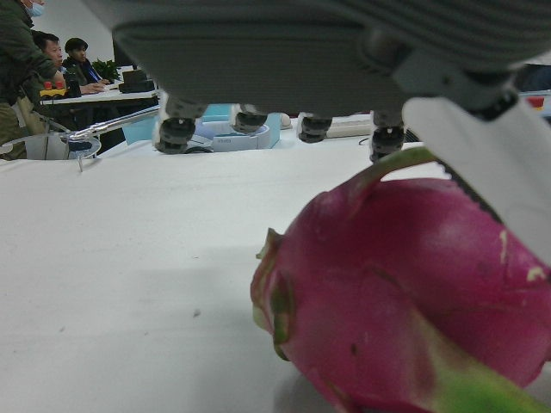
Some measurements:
Estimate depth: the palm seen at (x=344, y=52).

80 millimeters

is the fruit seen at (x=413, y=292) further away than 89 millimeters from cam

yes

Measure the palm seen at (x=344, y=52) to the fruit seen at (x=413, y=292), straight line.

85 millimeters

Can you tell how far pixel (x=315, y=91) is from the camera?

93 millimeters

What is the distance between the camera and pixel (x=467, y=33)?

64 millimeters

Depth to pixel (x=381, y=322), please.

135 millimeters

Calculate the distance from pixel (x=211, y=234) to pixel (x=467, y=33).

315 millimeters

Looking at this photo, what's the depth of pixel (x=391, y=74)?

82 millimeters

